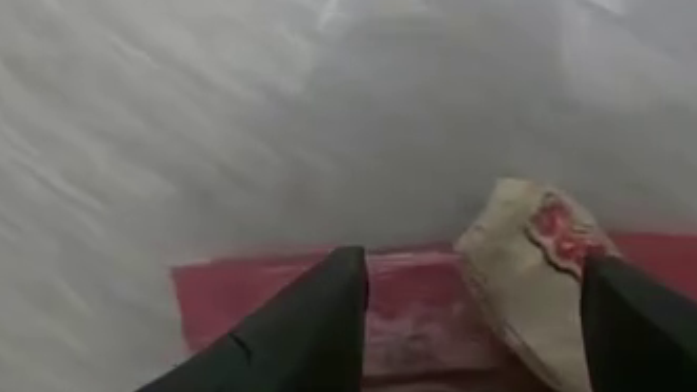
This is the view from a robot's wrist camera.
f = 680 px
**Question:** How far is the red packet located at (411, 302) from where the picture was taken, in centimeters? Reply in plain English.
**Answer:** From the lens, the red packet located at (411, 302) is about 13.4 cm away.

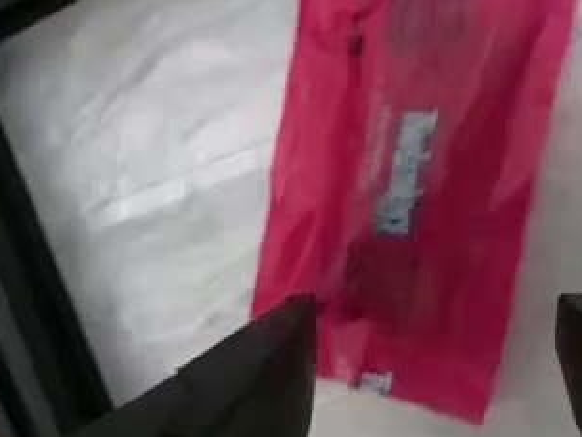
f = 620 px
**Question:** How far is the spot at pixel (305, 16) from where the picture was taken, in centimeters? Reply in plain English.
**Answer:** From the lens, the spot at pixel (305, 16) is about 13.0 cm away.

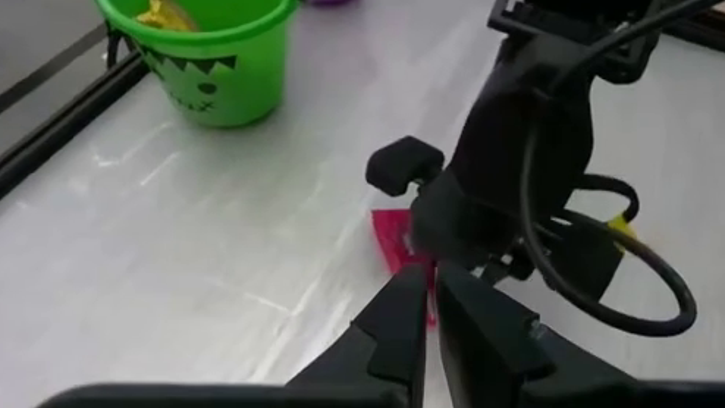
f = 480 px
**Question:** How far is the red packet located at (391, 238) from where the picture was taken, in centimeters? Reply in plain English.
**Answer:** From the lens, the red packet located at (391, 238) is about 41.1 cm away.

